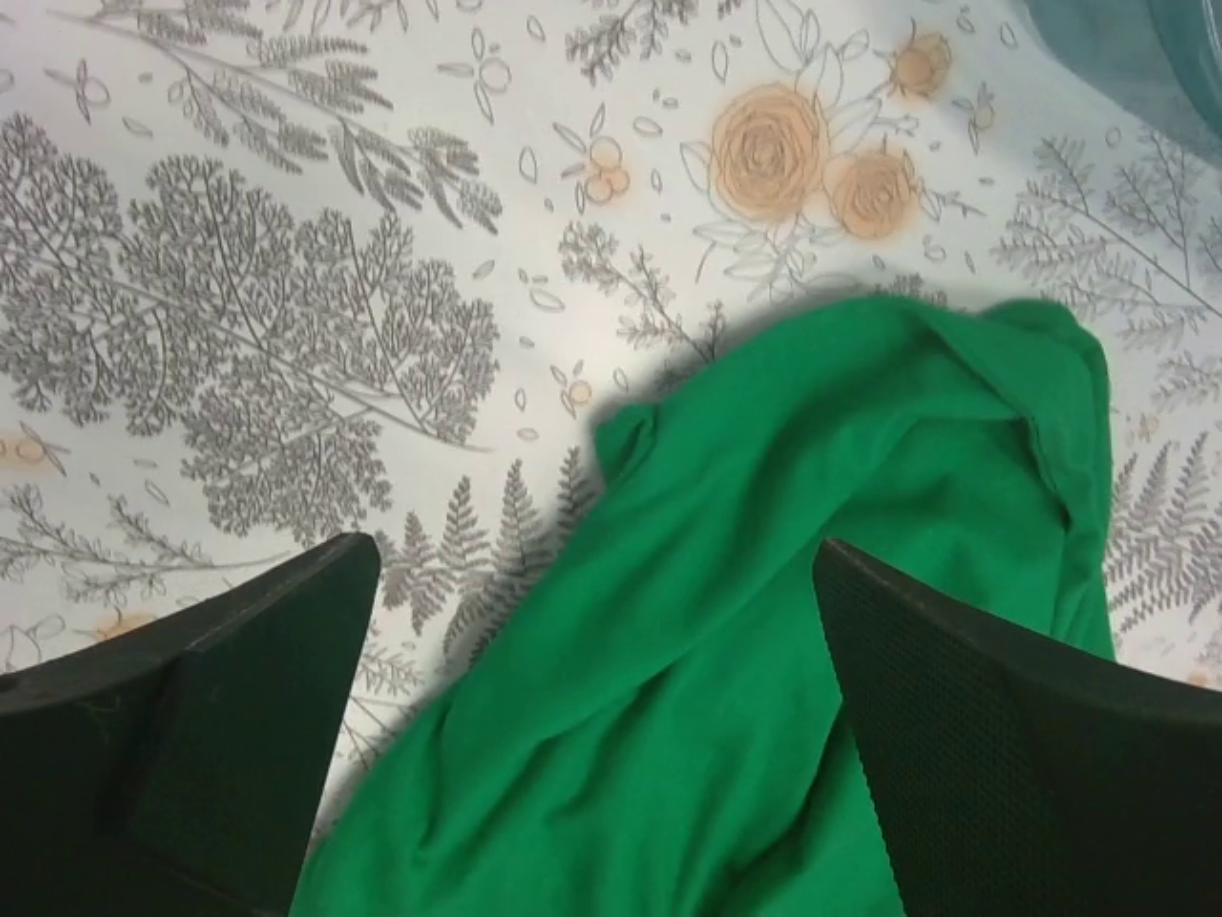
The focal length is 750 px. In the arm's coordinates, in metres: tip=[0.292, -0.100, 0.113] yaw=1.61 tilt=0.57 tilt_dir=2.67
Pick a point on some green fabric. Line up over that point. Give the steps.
Green fabric: pixel (642, 755)
Where the gripper would land: (499, 409)
Error right in the picture ≈ 0.045 m
Error up in the picture ≈ -0.135 m
Picture right, in the arm's axes = (cos(yaw), sin(yaw)) = (cos(1.61), sin(1.61)) = (-0.039, 0.999)
Picture up, in the arm's axes = (-sin(yaw), cos(yaw)) = (-0.999, -0.039)
Move = error right · picture right + error up · picture up = 0.045 · (-0.039, 0.999) + (-0.135) · (-0.999, -0.039) = (0.133, 0.050) m
Goal = tip + move = (0.292, -0.100) + (0.133, 0.050) = (0.425, -0.050) m
Distance to move = √(0.133² + 0.050²) = 0.142 m
Already lined up (within 0.02 m)? 0.142 ≥ 0.02, so no
